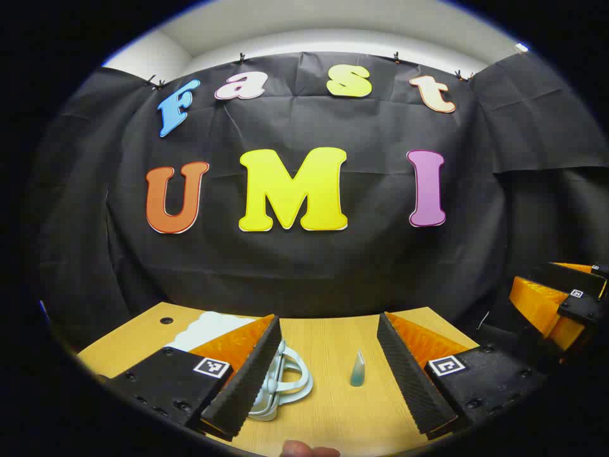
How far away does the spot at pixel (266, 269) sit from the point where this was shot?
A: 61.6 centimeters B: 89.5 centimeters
A
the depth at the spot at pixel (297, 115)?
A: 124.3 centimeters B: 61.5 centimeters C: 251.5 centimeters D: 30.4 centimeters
B
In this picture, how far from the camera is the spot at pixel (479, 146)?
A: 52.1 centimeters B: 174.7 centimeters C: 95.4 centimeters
A
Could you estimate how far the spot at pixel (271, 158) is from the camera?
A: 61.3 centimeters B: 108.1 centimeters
A
